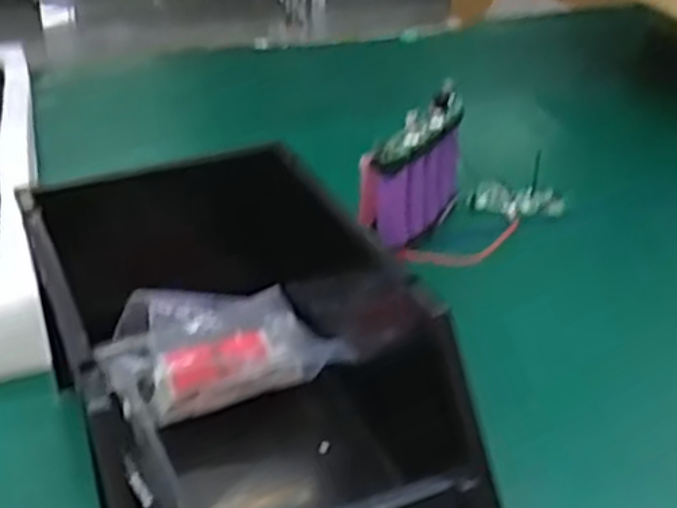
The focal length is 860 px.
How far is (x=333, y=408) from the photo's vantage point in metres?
0.477

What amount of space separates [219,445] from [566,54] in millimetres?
818

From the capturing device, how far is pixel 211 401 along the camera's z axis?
0.452 m

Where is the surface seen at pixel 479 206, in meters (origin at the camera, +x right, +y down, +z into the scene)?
(0.110, -0.037, 0.666)

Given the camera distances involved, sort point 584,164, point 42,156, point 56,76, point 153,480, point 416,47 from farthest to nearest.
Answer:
point 584,164
point 416,47
point 56,76
point 42,156
point 153,480

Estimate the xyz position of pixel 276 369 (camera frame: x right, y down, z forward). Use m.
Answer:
(-0.033, 0.062, 0.458)

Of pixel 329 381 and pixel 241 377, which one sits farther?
pixel 329 381

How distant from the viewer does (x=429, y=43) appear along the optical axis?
985 millimetres

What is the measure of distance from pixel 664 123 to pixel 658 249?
5.83 inches

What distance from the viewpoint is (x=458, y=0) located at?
200.9 cm

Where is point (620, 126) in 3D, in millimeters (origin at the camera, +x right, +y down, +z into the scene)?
(337, -153, 1020)

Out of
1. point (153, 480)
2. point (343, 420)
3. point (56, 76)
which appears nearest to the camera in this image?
point (153, 480)

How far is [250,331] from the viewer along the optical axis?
1.516 feet

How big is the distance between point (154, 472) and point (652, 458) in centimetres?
94.1

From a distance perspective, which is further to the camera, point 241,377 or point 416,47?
point 416,47

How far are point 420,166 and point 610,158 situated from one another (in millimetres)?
527

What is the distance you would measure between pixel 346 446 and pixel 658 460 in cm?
84.7

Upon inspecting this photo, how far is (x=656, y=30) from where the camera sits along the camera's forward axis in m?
0.962

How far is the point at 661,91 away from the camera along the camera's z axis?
0.961 meters

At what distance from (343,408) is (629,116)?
683 millimetres

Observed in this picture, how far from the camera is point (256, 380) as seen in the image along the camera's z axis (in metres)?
0.448

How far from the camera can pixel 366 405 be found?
465 millimetres

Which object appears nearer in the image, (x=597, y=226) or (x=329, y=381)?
(x=329, y=381)
